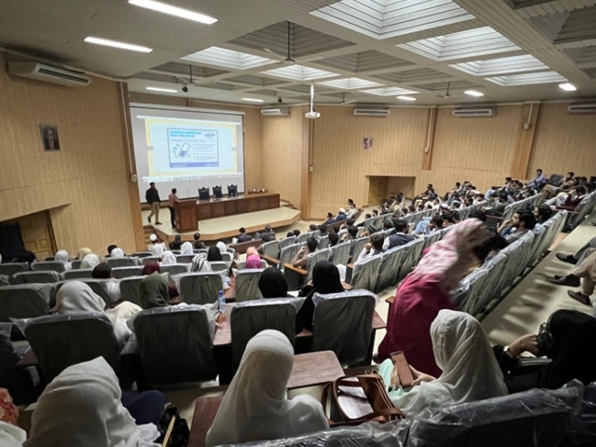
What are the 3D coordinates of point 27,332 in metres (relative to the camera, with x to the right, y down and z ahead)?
(-1.72, 0.70, 2.11)

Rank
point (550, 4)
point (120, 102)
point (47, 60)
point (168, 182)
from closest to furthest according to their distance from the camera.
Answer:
point (550, 4)
point (47, 60)
point (120, 102)
point (168, 182)

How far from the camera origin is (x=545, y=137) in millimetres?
9571

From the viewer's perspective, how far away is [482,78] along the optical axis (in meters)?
6.68

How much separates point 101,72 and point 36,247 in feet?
13.5

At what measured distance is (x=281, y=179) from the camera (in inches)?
576

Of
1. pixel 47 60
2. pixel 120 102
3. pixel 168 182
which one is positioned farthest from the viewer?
pixel 168 182

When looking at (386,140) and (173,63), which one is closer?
(173,63)

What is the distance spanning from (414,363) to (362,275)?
1.57m

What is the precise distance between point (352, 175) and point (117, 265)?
394 inches

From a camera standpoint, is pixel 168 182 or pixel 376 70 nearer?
pixel 376 70

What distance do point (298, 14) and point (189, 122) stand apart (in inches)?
364

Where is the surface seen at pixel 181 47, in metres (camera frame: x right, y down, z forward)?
(-1.83, -2.80, 5.15)

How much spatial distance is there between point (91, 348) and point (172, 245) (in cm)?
582

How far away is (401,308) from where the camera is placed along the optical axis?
7.35 feet

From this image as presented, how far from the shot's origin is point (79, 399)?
1.22m

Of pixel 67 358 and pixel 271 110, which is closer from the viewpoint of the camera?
pixel 67 358

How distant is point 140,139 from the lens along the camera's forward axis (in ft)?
35.8

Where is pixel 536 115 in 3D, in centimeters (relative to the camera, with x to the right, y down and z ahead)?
(761, -345, 960)

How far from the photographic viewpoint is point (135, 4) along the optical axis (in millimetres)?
3551

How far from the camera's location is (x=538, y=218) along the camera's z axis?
4.93 meters

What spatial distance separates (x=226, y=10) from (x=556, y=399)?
432cm

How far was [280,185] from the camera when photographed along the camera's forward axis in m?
14.7
